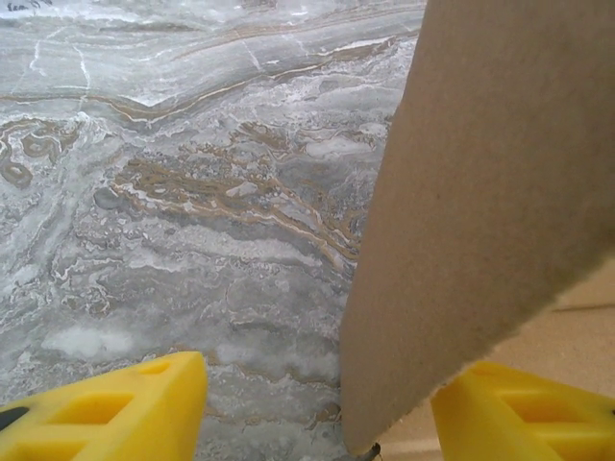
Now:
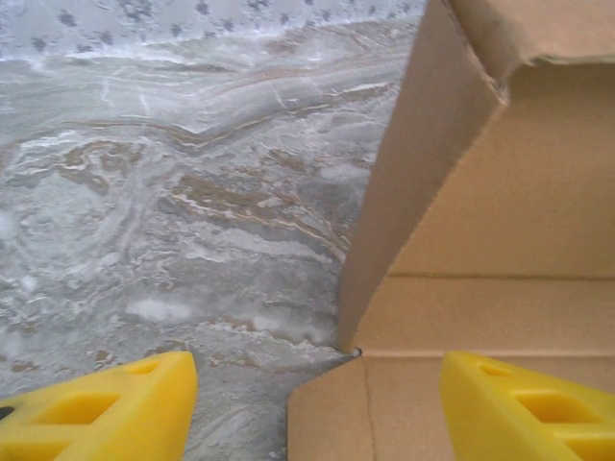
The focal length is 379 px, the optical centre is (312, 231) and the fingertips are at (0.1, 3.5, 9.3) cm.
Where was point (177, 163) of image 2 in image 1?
[123, 144]
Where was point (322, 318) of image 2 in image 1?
[310, 342]
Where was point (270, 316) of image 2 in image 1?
[240, 343]
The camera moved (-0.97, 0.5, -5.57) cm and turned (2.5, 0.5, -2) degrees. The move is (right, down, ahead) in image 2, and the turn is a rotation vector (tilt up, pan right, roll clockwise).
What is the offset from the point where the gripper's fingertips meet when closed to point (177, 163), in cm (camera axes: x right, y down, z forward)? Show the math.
Match in image 1: (123, 144)
Lens distortion: small
With the camera's turn undone = (123, 144) rotated by (-2.5, -0.5, 2) degrees = (124, 154)
Shift in x = 124 - 177 = -53 px
Pixels from centre = 124 - 312 = -188 px
Depth = (focal length * move right - pixels from centre * move ahead) / shift = (379 * (-0.97) - (-188) * (-5.57)) / (-53) = (-367.63 - 1047.16) / (-53) = -1414.79 / (-53) = 26.7 cm
Right of the camera = (x - centre x) * depth / focal length = (177 - 312) * 26.7 / 379 = -9.5 cm
Down from the camera = (y - centre y) * depth / focal length = (163 - 231) * 26.7 / 379 = -4.8 cm
Offset = (right, down, depth) - fingertips = (-9.5, -4.8, 26.7) - (0.1, 3.5, 9.3) = (-9.6, -8.3, 17.4) cm
Between the fingers? no
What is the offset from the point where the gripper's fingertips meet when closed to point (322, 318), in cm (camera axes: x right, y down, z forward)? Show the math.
Match in image 1: (310, 342)
Lens distortion: small
With the camera's turn undone = (310, 342) rotated by (-2.5, -0.5, 2) degrees = (302, 360)
Shift in y = 360 - 318 = 42 px
Pixels from centre = 360 - 231 = 129 px
Depth = (focal length * move down - pixels from centre * move ahead) / shift = (379 * 0.5 - 129 * (-5.57)) / 42 = (189.5 - (-718.53)) / 42 = 908.03 / 42 = 21.6 cm
Right of the camera = (x - centre x) * depth / focal length = (322 - 312) * 21.6 / 379 = 0.6 cm
Down from the camera = (y - centre y) * depth / focal length = (318 - 231) * 21.6 / 379 = 5.0 cm
Offset = (right, down, depth) - fingertips = (0.6, 5.0, 21.6) - (0.1, 3.5, 9.3) = (0.5, 1.5, 12.3) cm
Between the fingers? no
